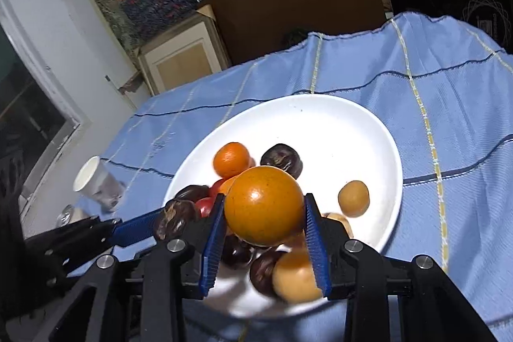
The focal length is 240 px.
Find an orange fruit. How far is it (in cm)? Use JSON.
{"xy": [265, 198], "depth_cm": 9.8}
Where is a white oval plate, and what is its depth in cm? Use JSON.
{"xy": [342, 143], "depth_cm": 25.6}
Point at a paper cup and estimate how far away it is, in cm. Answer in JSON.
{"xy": [94, 182], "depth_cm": 31.9}
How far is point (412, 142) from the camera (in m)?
0.226
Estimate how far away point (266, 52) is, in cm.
122.8
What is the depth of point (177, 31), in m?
1.225
